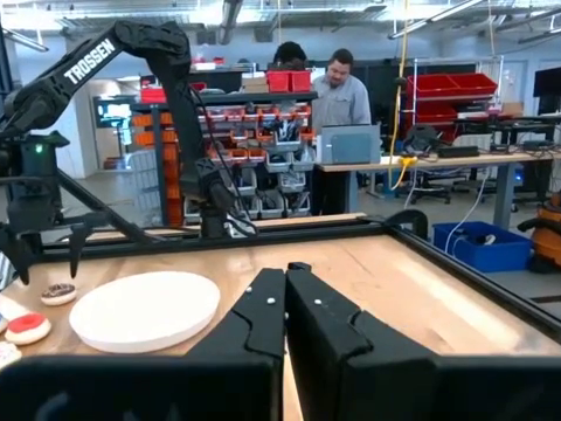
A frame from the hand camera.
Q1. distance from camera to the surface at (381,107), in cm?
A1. 442.7 cm

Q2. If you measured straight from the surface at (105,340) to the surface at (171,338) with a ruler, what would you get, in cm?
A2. 7.5 cm

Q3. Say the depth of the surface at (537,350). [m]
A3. 0.423 m

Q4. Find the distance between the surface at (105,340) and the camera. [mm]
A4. 416 mm

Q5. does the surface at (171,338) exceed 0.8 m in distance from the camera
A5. no

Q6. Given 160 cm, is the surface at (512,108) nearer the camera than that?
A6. no

